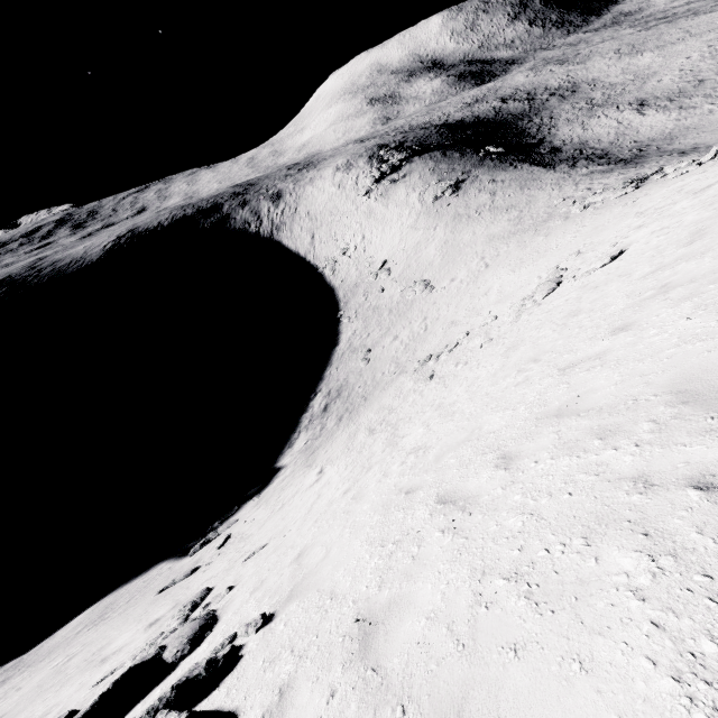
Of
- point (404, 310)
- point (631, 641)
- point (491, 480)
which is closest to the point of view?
point (631, 641)

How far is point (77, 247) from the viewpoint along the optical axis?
70.8m

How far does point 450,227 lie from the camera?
144 ft

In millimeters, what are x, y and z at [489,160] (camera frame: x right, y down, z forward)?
(18328, -27768, 50344)

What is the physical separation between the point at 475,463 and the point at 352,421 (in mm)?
18159

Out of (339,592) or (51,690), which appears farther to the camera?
(51,690)

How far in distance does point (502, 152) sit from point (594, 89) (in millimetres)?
30935

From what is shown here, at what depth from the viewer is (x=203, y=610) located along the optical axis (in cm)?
955

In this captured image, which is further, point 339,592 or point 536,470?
point 339,592

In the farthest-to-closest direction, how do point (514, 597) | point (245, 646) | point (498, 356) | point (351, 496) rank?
1. point (498, 356)
2. point (351, 496)
3. point (245, 646)
4. point (514, 597)

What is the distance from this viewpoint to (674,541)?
2383 mm

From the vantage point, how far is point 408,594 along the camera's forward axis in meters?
4.02

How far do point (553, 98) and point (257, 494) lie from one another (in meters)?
85.7

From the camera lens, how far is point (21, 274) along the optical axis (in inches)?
2500

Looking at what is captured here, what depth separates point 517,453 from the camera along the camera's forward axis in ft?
17.7

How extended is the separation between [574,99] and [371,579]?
282 ft

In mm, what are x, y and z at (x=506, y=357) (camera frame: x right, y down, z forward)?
(5410, -62, 13164)

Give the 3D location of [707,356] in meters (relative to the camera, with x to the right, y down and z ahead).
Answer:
(4.05, -0.03, 4.18)

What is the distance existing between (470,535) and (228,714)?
3462 mm

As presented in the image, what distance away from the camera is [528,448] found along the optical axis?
5.30 metres

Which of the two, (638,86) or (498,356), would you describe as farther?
(638,86)

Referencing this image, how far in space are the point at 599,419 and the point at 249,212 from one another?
2804 inches

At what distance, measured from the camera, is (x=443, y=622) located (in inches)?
127
